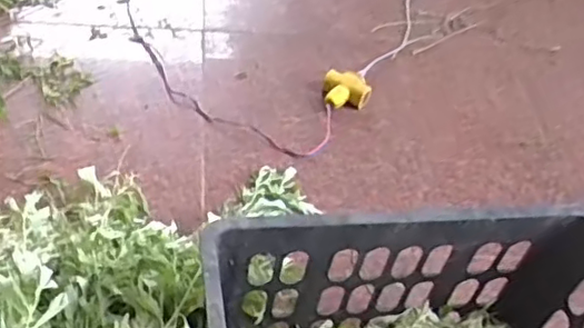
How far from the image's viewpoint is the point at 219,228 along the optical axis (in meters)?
0.691

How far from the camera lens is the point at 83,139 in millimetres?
1122

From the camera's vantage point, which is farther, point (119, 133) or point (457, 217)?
point (119, 133)

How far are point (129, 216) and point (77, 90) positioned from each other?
1.166 feet

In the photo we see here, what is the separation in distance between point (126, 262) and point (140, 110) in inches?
16.81

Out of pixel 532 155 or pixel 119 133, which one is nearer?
pixel 119 133

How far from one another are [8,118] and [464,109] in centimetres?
83.2

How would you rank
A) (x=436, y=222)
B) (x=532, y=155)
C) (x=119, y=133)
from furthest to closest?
(x=532, y=155) > (x=119, y=133) > (x=436, y=222)

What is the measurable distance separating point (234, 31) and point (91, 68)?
32.4 centimetres

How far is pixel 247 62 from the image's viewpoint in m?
1.347

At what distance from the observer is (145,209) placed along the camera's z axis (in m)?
1.009

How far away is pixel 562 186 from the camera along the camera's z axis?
1215 mm

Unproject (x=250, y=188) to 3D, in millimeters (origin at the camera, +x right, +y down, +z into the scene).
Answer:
(-68, 40, 1083)

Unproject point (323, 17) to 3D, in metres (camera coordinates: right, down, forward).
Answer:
(0.063, -0.318, 1.499)

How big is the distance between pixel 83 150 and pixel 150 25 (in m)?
0.392

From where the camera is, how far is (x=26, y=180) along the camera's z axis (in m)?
1.023

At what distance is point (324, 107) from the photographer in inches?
49.47

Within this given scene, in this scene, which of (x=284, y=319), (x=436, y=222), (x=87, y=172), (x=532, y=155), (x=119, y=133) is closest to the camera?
(x=436, y=222)

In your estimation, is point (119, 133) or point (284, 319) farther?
point (119, 133)

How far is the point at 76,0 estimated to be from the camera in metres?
1.409

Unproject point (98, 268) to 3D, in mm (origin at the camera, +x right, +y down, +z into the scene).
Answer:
(-242, 131, 806)

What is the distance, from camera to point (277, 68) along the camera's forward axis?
135.2 centimetres

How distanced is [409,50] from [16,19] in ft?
2.642
